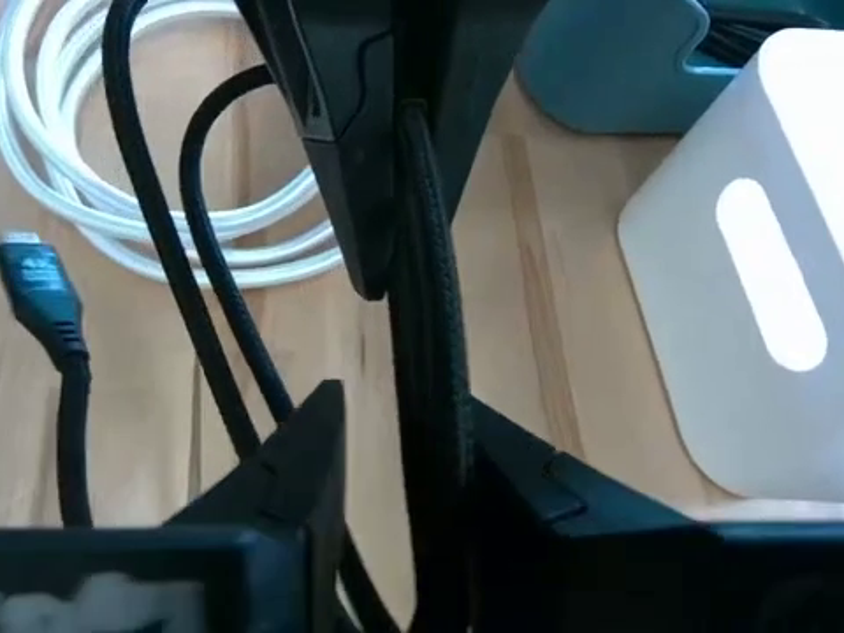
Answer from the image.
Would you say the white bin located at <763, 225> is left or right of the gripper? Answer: right
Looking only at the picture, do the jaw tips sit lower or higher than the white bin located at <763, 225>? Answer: lower
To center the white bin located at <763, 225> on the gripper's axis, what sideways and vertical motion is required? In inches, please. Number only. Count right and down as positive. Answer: 4.4, -0.9
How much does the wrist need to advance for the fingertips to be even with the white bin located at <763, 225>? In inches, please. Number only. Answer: 2.6
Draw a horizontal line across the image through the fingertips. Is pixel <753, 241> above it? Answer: yes
